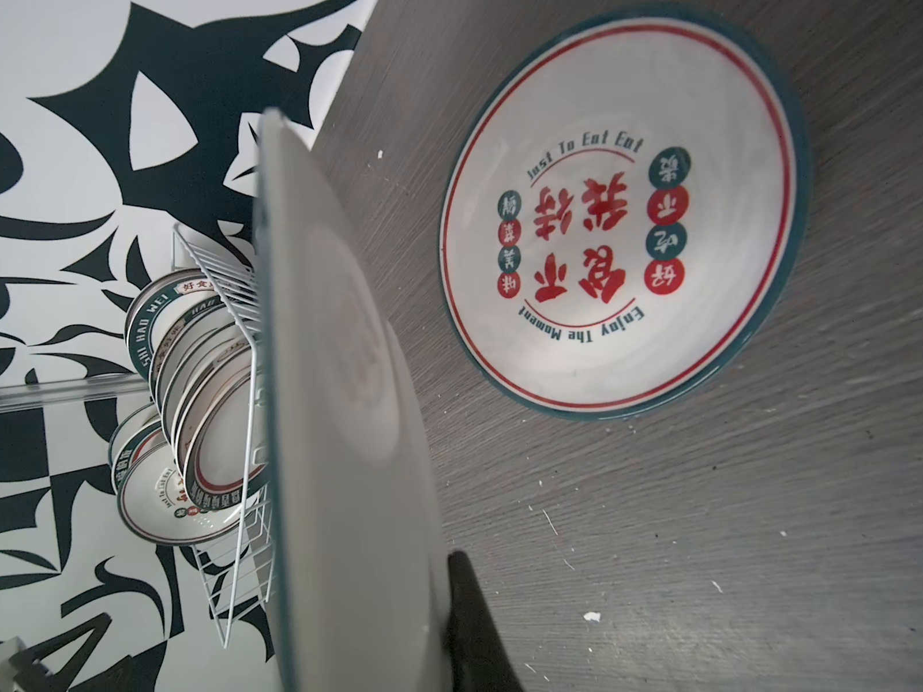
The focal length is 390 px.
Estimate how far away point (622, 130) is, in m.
0.203
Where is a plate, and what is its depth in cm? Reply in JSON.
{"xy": [625, 207], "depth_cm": 20.5}
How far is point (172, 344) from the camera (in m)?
0.433
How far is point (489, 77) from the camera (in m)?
0.276
